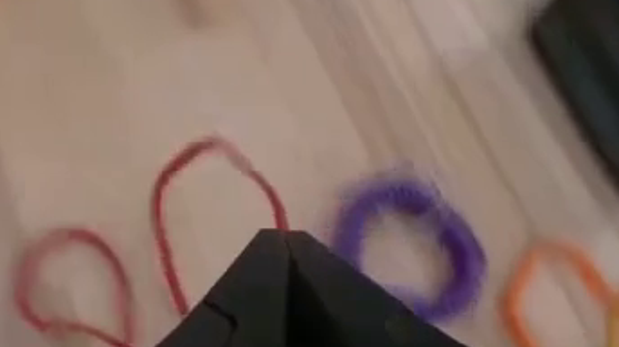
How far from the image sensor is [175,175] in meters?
0.18

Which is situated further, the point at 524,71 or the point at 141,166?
the point at 524,71

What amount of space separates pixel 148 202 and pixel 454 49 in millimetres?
141

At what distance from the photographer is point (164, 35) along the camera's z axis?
0.19 meters

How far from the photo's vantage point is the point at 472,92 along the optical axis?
23.8 centimetres

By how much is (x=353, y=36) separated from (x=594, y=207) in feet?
0.38

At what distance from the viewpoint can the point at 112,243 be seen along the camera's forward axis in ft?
0.53

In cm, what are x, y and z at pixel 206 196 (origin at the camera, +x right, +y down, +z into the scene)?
(-3.2, 0.7, 17.8)

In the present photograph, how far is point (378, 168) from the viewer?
0.21 meters

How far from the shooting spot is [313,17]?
0.22 m

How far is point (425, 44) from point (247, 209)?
10.6cm

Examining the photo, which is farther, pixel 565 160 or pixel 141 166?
pixel 565 160

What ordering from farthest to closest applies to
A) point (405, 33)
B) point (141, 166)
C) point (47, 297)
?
point (405, 33) > point (141, 166) > point (47, 297)

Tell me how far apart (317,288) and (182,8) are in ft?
0.48

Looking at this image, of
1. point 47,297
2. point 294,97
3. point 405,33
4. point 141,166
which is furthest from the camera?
point 405,33

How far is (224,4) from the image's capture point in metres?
0.21

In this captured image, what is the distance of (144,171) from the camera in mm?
173

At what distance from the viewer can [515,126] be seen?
0.24m

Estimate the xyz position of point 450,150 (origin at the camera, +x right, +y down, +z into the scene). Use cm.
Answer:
(5.1, -0.9, 22.3)

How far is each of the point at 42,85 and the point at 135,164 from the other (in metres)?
0.04

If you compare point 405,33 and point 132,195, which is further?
point 405,33

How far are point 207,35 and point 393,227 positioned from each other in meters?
0.09

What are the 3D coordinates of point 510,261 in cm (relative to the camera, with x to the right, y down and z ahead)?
(6.9, 3.1, 21.5)
